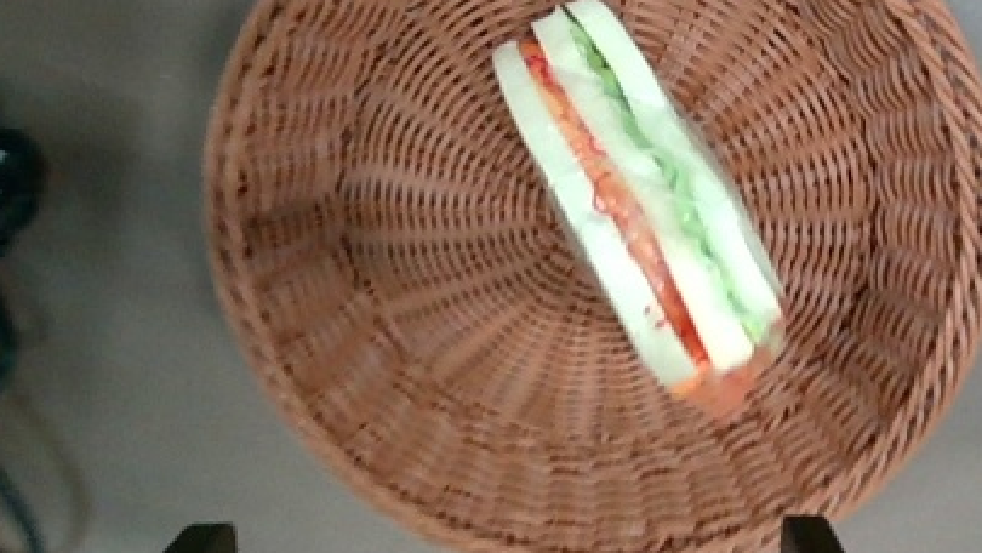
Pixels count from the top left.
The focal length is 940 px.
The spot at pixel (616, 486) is 1 in above the table.
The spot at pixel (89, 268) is 0 in above the table.
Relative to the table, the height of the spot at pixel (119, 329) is 0 in.
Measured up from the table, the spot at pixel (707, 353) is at 5 in.
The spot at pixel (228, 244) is 2 in above the table.
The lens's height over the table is 15 in.
